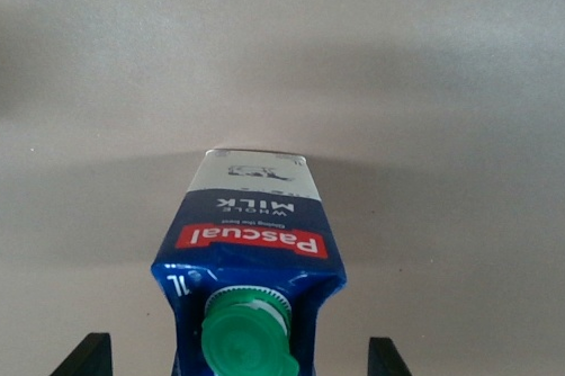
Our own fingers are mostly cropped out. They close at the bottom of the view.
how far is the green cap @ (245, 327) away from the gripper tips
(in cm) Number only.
3.1
